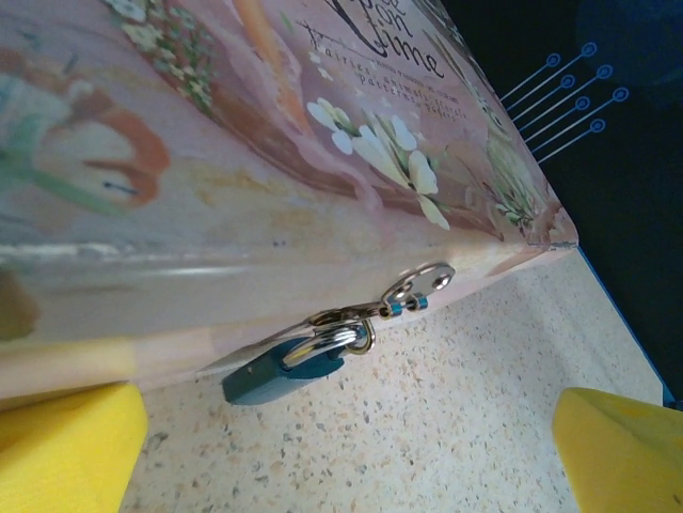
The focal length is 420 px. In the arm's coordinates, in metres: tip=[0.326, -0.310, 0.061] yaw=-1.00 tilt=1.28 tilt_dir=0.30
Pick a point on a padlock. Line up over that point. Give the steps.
Padlock: pixel (273, 372)
Spot straight below the gripper: (235, 453)
Gap right in the image ≈ -0.013 m, ignoring height (the point only appears right of the landing spot because of the viewpoint)
Gap up in the image ≈ 0.009 m
Image right, in the arm's axes = (cos(yaw), sin(yaw)) = (cos(-1.00), sin(-1.00)) = (0.540, -0.841)
Image up, in the arm's axes = (-sin(yaw), cos(yaw)) = (0.841, 0.540)
Move = gap right × image right + gap up × image up = -0.013 × (0.540, -0.841) + 0.009 × (0.841, 0.540) = (0.001, 0.016) m
Target = tip + move = (0.326, -0.310) + (0.001, 0.016) = (0.327, -0.294) m
Length of the move = √(0.001² + 0.016²) = 0.016 m
Lined up before the move (within 0.02 m)? 0.016 < 0.02, so yes
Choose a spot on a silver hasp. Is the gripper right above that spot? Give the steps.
Silver hasp: pixel (421, 283)
Spot straight below the gripper: (235, 453)
Gap right in the image ≈ -0.003 m
Gap up in the image ≈ 0.019 m
Image right, in the arm's axes = (cos(yaw), sin(yaw)) = (cos(-1.00), sin(-1.00)) = (0.540, -0.841)
Image up, in the arm's axes = (-sin(yaw), cos(yaw)) = (0.841, 0.540)
Move = gap right × image right + gap up × image up = -0.003 × (0.540, -0.841) + 0.019 × (0.841, 0.540) = (0.014, 0.013) m
Target = tip + move = (0.326, -0.310) + (0.014, 0.013) = (0.340, -0.297) m
Length of the move = √(0.014² + 0.013²) = 0.019 m
Lined up (within 0.02 m)? 0.019 < 0.02, so yes
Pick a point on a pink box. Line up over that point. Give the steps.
Pink box: pixel (267, 161)
Spot straight below the gripper: (235, 453)
Gap right in the image ≈ -0.047 m, ignoring height (the point only appears right of the landing spot because of the viewpoint)
Gap up in the image ≈ 0.014 m
Image right, in the arm's axes = (cos(yaw), sin(yaw)) = (cos(-1.00), sin(-1.00)) = (0.540, -0.841)
Image up, in the arm's axes = (-sin(yaw), cos(yaw)) = (0.841, 0.540)
Move = gap right × image right + gap up × image up = -0.047 × (0.540, -0.841) + 0.014 × (0.841, 0.540) = (-0.014, 0.047) m
Target = tip + move = (0.326, -0.310) + (-0.014, 0.047) = (0.312, -0.263) m
Length of the move = √((-0.014)² + 0.047²) = 0.049 m
Lined up before the move (within 0.02 m)? 0.049 ≥ 0.02, so no
